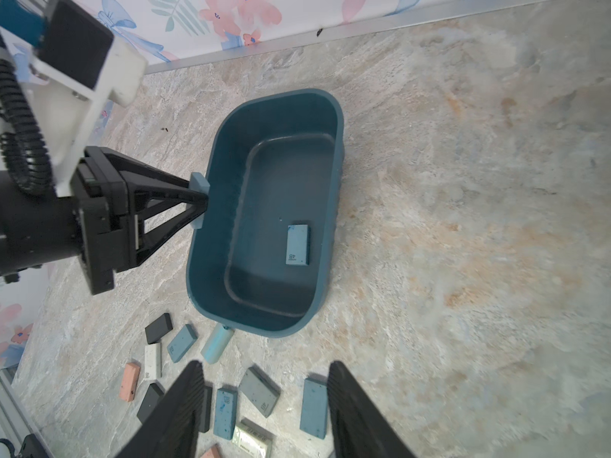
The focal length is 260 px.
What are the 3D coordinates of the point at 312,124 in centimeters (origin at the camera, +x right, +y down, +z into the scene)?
(0.7, -12.0, 32.4)

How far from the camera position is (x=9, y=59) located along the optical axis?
10.1 centimetres

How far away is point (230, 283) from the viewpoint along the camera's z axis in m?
0.329

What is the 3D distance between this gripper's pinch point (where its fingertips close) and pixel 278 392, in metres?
0.223

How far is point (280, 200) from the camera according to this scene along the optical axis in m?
0.334

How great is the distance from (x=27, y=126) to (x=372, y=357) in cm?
30.0

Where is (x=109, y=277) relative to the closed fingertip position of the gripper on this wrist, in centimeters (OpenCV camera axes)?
(-11.4, -2.1, 5.7)

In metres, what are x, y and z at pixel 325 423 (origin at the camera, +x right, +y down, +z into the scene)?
(0.018, 0.179, 0.259)

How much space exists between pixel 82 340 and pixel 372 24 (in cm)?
66.9

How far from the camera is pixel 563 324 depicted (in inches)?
9.07

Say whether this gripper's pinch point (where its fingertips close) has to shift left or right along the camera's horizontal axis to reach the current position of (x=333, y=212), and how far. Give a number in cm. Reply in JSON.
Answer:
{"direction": "right", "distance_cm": 3.8}

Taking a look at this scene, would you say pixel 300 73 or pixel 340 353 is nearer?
pixel 340 353

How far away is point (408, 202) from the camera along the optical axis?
0.943 ft

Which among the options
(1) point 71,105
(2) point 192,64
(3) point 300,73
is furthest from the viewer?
(2) point 192,64

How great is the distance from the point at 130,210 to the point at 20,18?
0.100 m

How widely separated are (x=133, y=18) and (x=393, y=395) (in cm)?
69.6

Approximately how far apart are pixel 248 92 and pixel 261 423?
428 mm

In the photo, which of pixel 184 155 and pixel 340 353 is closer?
pixel 340 353

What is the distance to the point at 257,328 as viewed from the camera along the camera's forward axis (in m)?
0.240

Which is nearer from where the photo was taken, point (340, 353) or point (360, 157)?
point (340, 353)

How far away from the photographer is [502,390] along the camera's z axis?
231mm

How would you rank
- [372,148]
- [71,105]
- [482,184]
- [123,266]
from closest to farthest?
1. [71,105]
2. [123,266]
3. [482,184]
4. [372,148]

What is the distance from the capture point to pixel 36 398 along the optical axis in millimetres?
419

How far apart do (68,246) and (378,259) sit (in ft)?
0.868

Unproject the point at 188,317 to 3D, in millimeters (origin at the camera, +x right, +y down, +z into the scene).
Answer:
(-167, 118, 346)

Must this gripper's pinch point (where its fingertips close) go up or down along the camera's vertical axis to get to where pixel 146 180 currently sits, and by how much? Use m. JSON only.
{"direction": "up", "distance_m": 0.083}

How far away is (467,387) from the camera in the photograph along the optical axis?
0.238 metres
